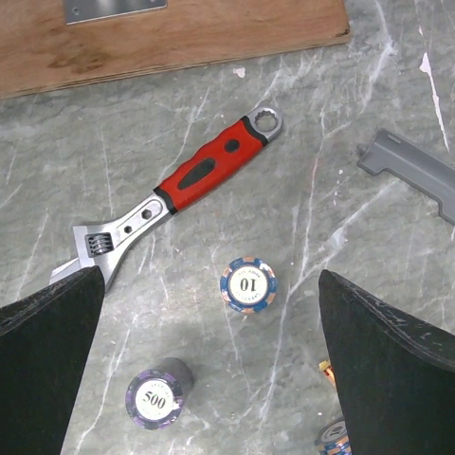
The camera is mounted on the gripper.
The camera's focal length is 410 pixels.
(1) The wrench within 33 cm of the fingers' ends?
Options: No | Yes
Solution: Yes
